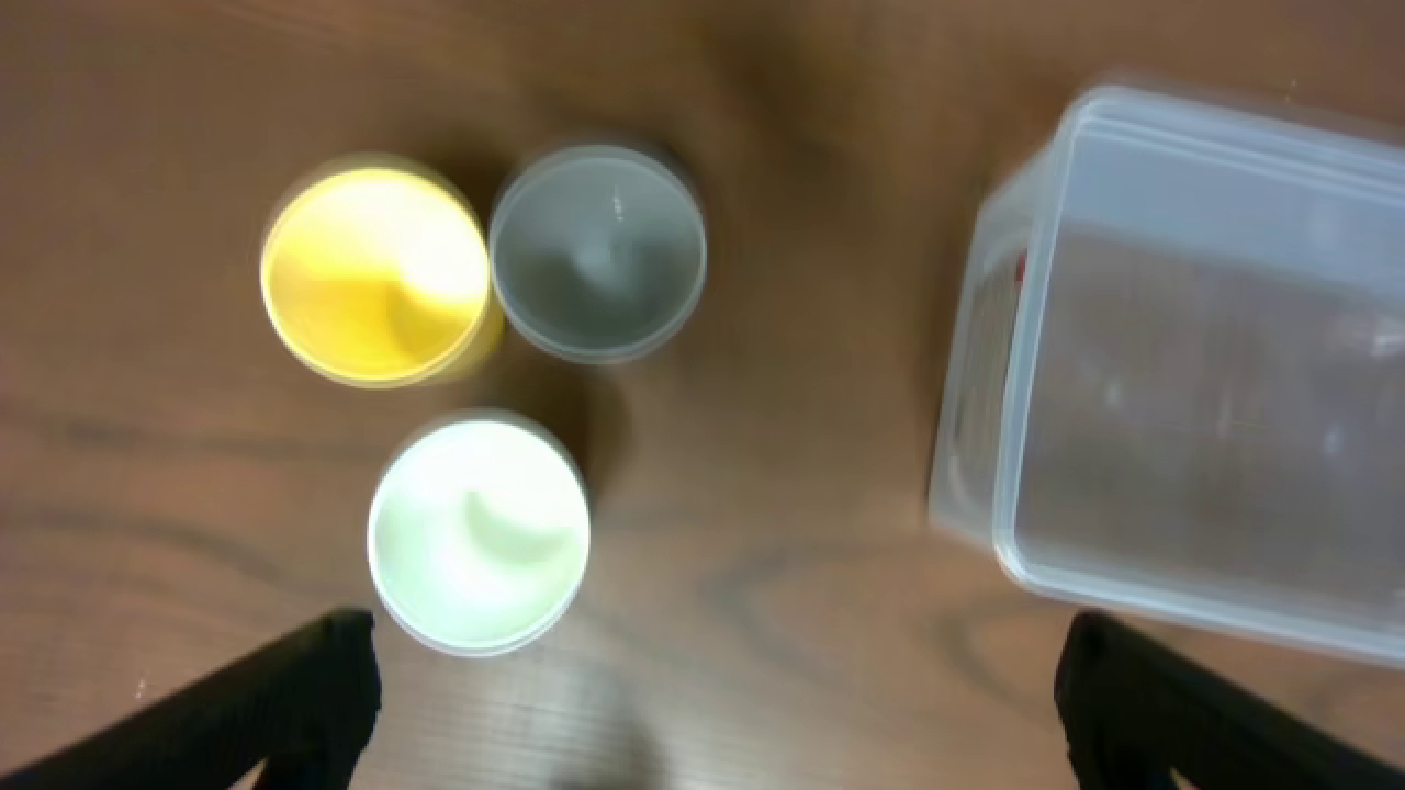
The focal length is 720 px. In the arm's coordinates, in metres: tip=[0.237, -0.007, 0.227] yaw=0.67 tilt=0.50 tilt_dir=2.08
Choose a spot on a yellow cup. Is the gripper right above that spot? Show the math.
Yellow cup: at (374, 271)
Going straight down, the gripper lands at: (666, 492)
Gap right in the image ~ -0.116 m
Gap up in the image ~ 0.090 m
Image right, in the arm's axes = (cos(yaw), sin(yaw)) = (cos(0.67), sin(0.67)) = (0.784, 0.621)
Image up, in the arm's axes = (-sin(yaw), cos(yaw)) = (-0.621, 0.784)
Move = gap right * image right + gap up * image up = -0.116 * (0.784, 0.621) + 0.090 * (-0.621, 0.784) = (-0.147, -0.001) m
Goal = tip + move = (0.237, -0.007) + (-0.147, -0.001) = (0.090, -0.008) m
Length of the move = sqrt((-0.147)**2 + (-0.001)**2) = 0.147 m
Lined up (within 0.02 m)? 0.147 >= 0.02, so no
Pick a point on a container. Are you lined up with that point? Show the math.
Container: at (1169, 468)
Going straight down, the gripper lands at: (666, 492)
Gap right in the image ~ 0.251 m
Gap up in the image ~ 0.012 m
Image right, in the arm's axes = (cos(yaw), sin(yaw)) = (cos(0.67), sin(0.67)) = (0.784, 0.621)
Image up, in the arm's axes = (-sin(yaw), cos(yaw)) = (-0.621, 0.784)
Move = gap right * image right + gap up * image up = 0.251 * (0.784, 0.621) + 0.012 * (-0.621, 0.784) = (0.189, 0.165) m
Goal = tip + move = (0.237, -0.007) + (0.189, 0.165) = (0.426, 0.158) m
Length of the move = sqrt(0.189**2 + 0.165**2) = 0.251 m
Lined up (within 0.02 m)? 0.251 >= 0.02, so no
